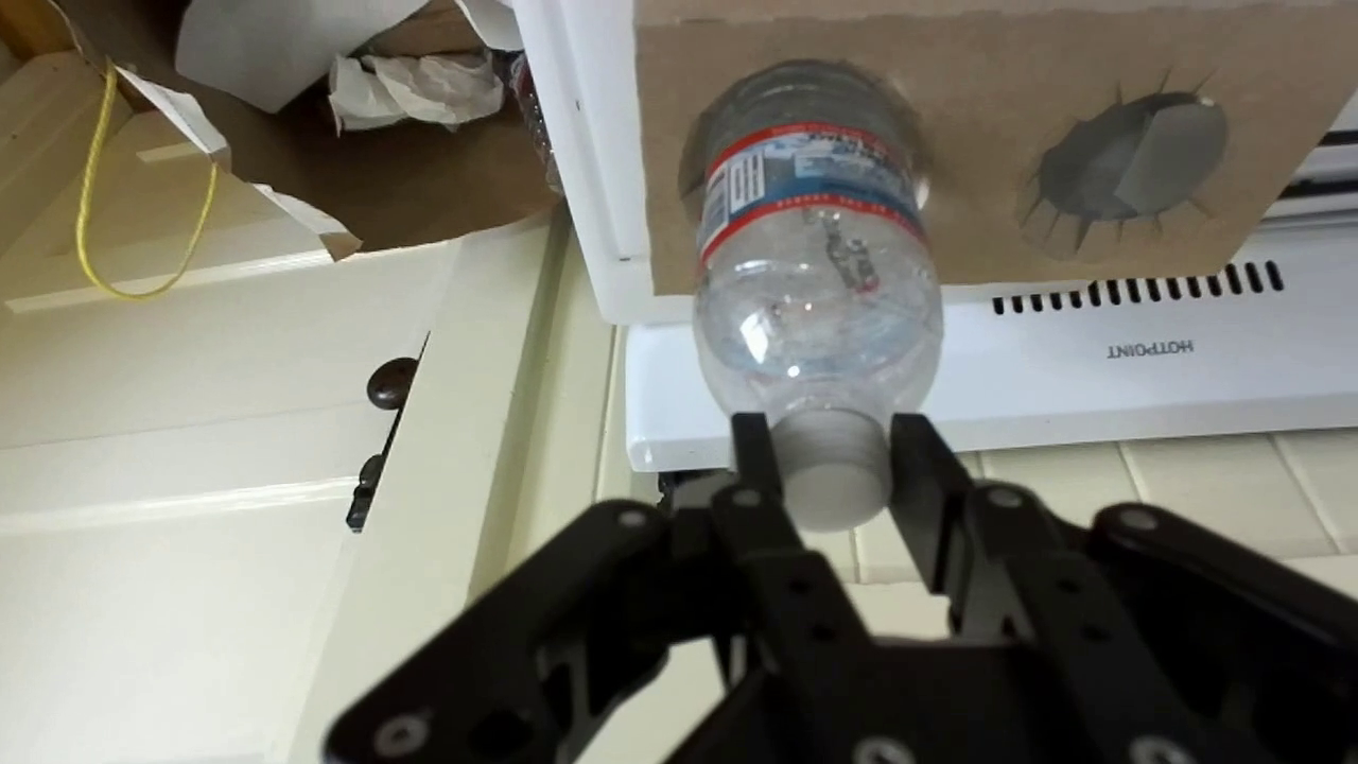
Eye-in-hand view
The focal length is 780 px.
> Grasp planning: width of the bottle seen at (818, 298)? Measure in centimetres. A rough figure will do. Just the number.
6
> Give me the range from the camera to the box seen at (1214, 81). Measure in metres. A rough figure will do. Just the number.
0.22
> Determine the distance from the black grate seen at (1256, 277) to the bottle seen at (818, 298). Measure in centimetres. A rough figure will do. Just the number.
40
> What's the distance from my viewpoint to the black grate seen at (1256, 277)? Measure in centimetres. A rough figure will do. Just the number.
45
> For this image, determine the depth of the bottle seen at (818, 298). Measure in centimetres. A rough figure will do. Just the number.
18
